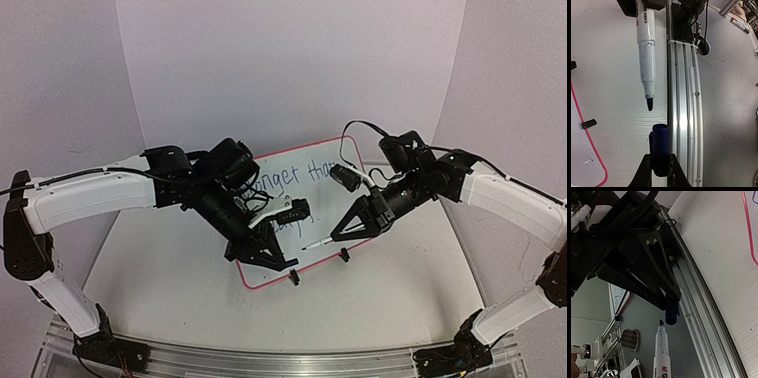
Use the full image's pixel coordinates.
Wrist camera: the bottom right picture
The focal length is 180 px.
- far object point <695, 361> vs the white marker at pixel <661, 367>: point <695, 361>
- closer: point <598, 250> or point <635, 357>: point <598, 250>
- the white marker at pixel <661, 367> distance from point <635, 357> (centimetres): 62.5
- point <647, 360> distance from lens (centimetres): 58.7
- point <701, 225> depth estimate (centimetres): 51.8
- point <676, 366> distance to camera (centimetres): 46.6
